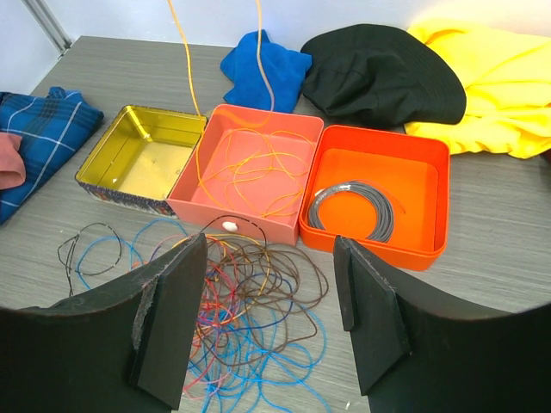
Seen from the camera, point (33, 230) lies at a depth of 21.2 in.
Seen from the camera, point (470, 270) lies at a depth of 17.3 in.
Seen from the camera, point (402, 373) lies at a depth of 2.9 in.
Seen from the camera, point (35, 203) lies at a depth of 22.3 in.
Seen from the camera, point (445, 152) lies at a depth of 18.7 in.
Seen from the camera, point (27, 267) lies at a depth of 19.9 in.
